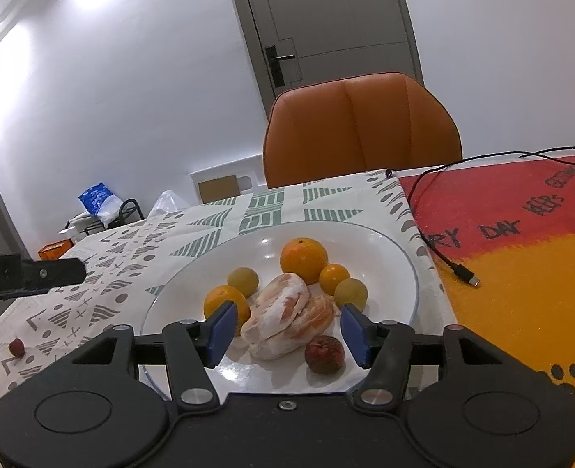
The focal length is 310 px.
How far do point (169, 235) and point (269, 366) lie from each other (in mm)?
322

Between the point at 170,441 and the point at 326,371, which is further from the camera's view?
the point at 326,371

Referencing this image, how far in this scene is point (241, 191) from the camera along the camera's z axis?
177.7 centimetres

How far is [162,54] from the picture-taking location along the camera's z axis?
1.45 meters

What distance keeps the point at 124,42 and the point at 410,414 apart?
2070 millimetres

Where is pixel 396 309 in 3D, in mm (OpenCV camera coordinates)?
(69, 48, 182)

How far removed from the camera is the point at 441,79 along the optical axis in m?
1.19

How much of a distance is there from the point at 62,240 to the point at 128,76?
1.50 meters

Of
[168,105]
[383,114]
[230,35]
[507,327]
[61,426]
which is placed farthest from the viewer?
[168,105]

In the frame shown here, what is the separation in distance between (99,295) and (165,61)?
5.337 ft

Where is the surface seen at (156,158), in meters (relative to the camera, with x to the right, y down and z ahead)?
(-0.817, -0.474, 1.756)

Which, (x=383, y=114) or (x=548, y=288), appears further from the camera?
(x=383, y=114)

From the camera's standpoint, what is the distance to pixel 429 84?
134.7 cm

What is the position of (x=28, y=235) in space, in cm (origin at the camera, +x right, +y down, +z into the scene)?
(-237.4, 1.1, 205.9)

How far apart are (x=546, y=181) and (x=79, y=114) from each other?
7.648ft

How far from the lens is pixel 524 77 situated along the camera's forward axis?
0.60 meters

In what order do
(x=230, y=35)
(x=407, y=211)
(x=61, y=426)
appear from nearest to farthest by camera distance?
(x=61, y=426) → (x=407, y=211) → (x=230, y=35)

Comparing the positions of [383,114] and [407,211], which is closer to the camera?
[407,211]

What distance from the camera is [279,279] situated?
0.769 ft

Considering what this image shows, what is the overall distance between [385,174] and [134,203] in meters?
1.84

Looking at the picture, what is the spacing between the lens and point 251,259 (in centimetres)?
29.3

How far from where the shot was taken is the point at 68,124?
1.65 m

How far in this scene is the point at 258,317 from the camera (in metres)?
0.19
